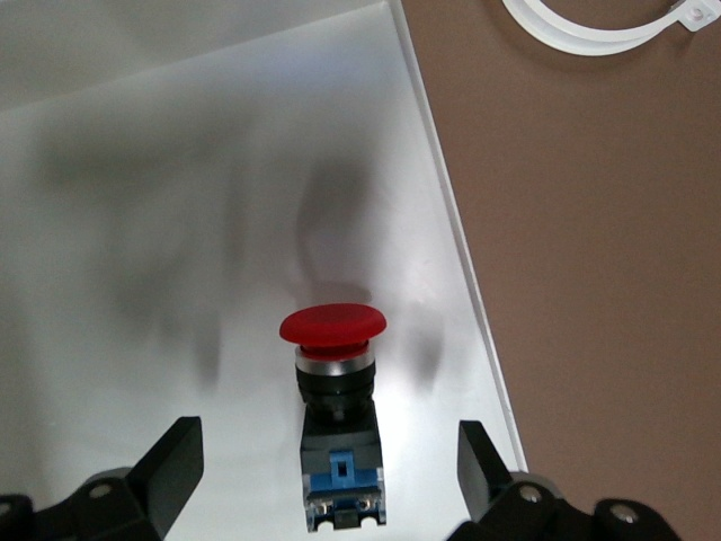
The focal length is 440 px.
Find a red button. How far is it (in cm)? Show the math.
Pixel: (329, 331)
Edge pixels: (281, 336), (385, 327)
Size in pixels = sqrt((385 - 281)^2 + (336 - 327)^2) = 104 px
Actual size ≈ 3.7 cm
Depth = focal length * actual size / size in pixels = 440 * 3.7 / 104 = 15.7 cm
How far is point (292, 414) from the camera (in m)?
0.187
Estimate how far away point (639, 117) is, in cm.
32.5
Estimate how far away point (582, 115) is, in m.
0.324
